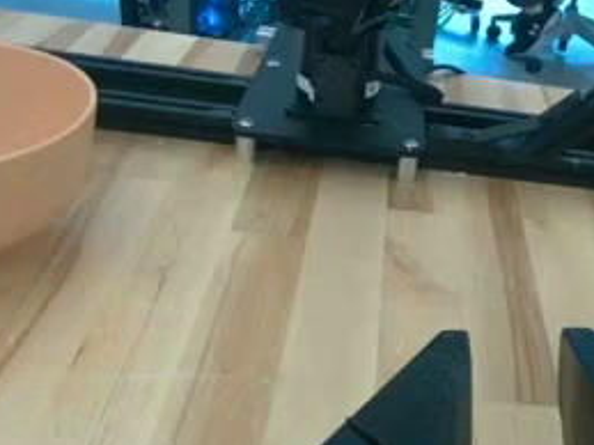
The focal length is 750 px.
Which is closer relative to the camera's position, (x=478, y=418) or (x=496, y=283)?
(x=478, y=418)

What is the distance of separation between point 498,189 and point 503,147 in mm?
30

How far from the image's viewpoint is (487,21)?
3.183 meters

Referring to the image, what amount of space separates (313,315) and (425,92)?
0.235m

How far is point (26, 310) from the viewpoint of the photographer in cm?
37.6

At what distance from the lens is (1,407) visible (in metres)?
0.325

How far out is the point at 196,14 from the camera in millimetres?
2023

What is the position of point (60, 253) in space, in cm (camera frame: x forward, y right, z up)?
(41.5, -11.7, -1.6)

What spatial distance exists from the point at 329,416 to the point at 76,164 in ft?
0.568

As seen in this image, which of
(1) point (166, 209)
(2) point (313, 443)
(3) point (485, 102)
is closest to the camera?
(2) point (313, 443)

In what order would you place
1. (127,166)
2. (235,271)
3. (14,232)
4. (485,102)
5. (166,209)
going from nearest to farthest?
(14,232) → (235,271) → (166,209) → (127,166) → (485,102)

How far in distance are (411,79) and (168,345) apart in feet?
0.903

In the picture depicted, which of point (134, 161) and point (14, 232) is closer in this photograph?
point (14, 232)

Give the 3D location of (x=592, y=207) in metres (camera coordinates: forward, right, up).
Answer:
(0.479, 0.201, 0.010)

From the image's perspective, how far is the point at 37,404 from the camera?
326 millimetres

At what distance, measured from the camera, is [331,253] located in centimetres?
42.4

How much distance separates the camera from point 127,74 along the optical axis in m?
0.576

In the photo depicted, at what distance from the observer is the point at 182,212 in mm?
452

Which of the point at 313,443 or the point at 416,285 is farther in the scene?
the point at 416,285

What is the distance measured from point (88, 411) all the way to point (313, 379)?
9.2 cm

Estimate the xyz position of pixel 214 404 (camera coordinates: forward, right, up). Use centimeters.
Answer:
(32.8, -3.3, -7.7)

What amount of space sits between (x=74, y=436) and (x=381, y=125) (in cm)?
28.4

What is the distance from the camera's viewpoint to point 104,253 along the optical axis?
41.6 cm
